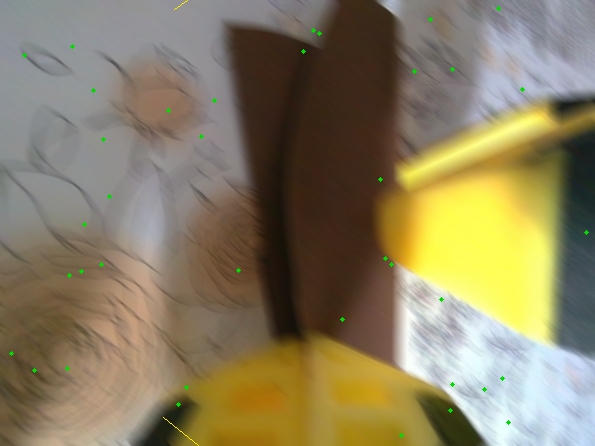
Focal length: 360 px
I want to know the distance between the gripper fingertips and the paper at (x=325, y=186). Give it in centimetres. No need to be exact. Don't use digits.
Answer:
Five centimetres
